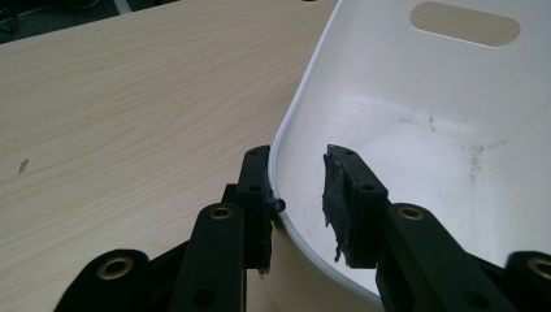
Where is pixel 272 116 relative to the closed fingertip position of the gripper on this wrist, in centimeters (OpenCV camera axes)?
(-1.3, -5.1, 19.2)

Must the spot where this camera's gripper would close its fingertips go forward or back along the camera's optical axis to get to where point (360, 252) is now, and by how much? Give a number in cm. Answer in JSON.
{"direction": "back", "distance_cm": 3.3}

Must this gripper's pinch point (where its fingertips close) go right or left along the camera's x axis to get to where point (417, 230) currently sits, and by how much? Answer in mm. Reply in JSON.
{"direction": "right", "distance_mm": 24}

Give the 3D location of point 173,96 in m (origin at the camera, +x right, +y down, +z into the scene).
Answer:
(-0.114, -0.067, 0.315)

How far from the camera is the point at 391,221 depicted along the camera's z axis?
0.230 ft

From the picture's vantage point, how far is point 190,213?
232 millimetres

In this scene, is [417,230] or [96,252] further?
[96,252]

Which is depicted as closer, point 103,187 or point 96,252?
point 96,252

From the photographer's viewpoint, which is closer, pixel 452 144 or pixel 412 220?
pixel 412 220

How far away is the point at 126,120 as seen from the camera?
29.0 centimetres

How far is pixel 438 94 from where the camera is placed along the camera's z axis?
0.280m

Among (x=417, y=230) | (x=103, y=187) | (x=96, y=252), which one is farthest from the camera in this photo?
(x=103, y=187)

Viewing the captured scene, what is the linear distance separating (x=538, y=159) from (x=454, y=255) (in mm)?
247

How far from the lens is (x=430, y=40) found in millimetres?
258

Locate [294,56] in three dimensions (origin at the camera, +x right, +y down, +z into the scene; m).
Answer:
(0.025, -0.133, 0.376)

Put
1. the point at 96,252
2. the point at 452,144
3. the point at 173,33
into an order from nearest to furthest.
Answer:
the point at 96,252 < the point at 452,144 < the point at 173,33

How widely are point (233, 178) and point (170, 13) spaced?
1.051 feet

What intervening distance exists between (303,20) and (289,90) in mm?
172

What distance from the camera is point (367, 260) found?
8.1 centimetres

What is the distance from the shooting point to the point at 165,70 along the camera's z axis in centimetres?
34.2

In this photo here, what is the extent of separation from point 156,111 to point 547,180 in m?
0.353

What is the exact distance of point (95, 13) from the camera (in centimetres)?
168.3

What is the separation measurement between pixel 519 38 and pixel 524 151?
94 mm

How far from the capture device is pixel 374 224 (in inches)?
3.06

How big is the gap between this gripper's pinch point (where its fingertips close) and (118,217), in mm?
182

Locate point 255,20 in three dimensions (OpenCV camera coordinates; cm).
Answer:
(-3.1, -20.8, 42.9)

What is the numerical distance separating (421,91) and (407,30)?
2.48 inches
